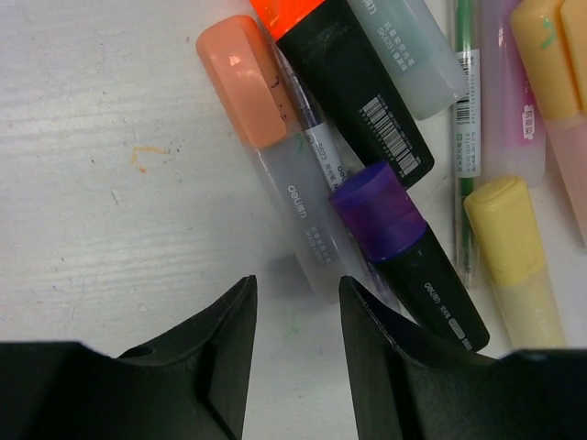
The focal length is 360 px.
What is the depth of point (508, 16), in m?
0.126
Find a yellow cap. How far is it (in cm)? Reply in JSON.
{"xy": [500, 225], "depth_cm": 13.6}
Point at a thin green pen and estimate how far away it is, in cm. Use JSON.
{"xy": [466, 137], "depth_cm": 14.2}
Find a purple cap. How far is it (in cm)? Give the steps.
Position in the image: (376, 211)
Edge pixels: (353, 175), (403, 251)
Apparent size = √((403 − 353)² + (251 − 175)²) = 91 px
Real size ≈ 3.6 cm
Distance = focal length × real size ÷ apparent size = 360 × 3.6 ÷ 91 = 14.2 cm
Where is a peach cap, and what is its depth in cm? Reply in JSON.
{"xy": [243, 81], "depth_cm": 12.7}
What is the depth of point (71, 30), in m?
0.133
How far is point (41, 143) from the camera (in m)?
0.144
